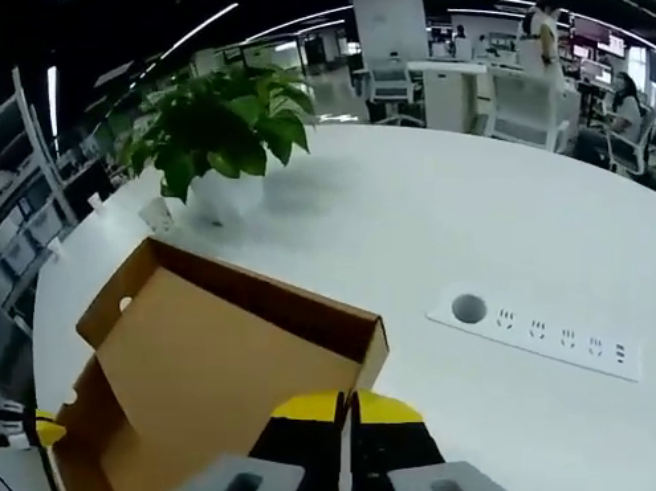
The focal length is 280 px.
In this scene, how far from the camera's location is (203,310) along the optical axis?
0.222 metres

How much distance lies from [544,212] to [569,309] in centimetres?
20.9

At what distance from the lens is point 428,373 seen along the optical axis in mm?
239

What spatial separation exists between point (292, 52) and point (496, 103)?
4.920 metres

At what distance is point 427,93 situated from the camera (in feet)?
7.938

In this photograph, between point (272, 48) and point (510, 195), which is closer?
point (510, 195)

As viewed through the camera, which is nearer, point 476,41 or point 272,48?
point 476,41

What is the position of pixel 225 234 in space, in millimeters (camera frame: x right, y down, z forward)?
(-195, -22, 511)

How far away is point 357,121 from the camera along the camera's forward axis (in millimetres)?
3738

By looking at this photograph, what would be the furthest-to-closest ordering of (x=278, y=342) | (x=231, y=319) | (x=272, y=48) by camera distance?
(x=272, y=48), (x=231, y=319), (x=278, y=342)

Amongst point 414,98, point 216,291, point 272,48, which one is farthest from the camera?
point 272,48

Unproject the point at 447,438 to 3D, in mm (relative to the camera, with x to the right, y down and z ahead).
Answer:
(102, 169, 185)

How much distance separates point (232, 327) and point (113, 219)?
0.992m

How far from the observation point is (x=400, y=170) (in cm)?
56.4

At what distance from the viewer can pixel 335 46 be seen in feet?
14.906

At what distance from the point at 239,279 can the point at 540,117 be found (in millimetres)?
1860

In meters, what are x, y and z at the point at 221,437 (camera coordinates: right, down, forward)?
(-0.072, 0.122, 0.141)

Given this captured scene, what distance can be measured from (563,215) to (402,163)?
359mm

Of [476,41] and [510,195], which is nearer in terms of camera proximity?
[510,195]

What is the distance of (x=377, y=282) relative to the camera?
34.6 cm

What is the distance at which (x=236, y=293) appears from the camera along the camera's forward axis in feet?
0.675

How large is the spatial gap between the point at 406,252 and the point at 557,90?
1663mm

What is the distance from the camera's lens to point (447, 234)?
0.384 m
